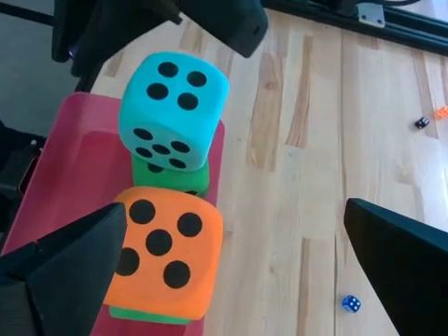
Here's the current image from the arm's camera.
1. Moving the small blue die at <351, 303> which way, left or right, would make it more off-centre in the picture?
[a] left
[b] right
[b]
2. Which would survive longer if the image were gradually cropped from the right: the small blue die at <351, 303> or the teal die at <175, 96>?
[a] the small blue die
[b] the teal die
[b]
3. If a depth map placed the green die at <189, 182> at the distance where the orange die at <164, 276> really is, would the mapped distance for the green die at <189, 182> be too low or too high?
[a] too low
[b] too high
[a]
